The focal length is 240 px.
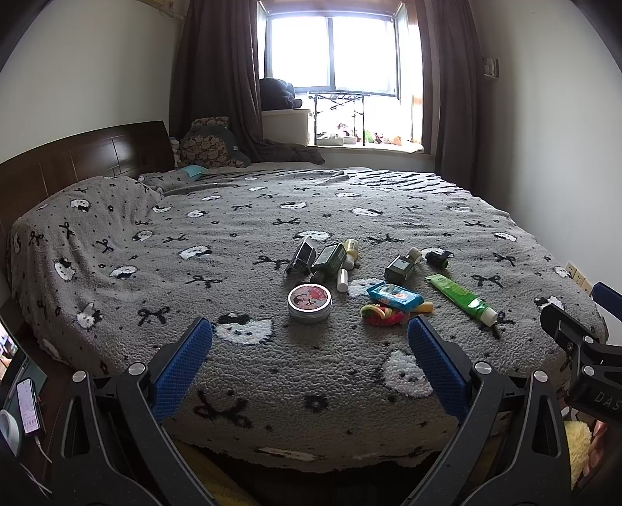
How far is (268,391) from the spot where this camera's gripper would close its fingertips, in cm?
20.2

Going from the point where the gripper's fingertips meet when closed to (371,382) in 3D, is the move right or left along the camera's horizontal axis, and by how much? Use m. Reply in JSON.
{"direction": "right", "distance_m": 0.076}

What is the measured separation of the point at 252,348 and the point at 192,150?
67.97 inches

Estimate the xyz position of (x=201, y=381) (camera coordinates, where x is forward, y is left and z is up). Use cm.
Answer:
(26.6, 15.0, -17.8)

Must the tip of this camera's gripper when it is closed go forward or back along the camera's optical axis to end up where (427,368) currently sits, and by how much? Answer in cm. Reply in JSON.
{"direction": "back", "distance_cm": 4.0}

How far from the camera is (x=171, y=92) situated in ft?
4.577

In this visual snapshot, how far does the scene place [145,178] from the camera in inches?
42.83

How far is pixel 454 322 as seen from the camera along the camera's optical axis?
0.331 m

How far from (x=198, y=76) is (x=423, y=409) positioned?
7.244 feet

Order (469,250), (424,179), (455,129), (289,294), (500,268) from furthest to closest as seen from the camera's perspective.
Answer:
(455,129)
(424,179)
(469,250)
(500,268)
(289,294)

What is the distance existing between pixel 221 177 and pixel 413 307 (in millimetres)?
1328

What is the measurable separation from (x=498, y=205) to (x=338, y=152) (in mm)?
1369

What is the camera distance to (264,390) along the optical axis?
0.864ft

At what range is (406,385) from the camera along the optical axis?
0.830 feet

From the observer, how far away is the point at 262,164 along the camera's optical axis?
1.674 m

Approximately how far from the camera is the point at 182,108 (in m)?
1.486

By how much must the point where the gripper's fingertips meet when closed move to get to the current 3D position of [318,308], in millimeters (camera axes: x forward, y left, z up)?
(217, -11, -51)

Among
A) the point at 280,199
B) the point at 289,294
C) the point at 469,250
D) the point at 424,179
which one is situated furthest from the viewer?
the point at 424,179

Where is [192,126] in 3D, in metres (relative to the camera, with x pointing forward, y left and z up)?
(1.545, 0.945, 0.983)

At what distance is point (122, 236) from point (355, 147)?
5.447 feet

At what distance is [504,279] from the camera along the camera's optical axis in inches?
16.10

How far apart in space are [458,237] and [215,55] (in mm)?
1993

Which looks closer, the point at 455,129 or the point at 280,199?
the point at 280,199

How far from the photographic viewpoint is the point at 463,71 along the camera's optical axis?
116.9 cm

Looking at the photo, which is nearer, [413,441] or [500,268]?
[413,441]

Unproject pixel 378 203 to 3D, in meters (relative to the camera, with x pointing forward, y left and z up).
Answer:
(0.826, -0.239, 0.167)

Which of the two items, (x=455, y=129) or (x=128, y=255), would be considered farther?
(x=455, y=129)
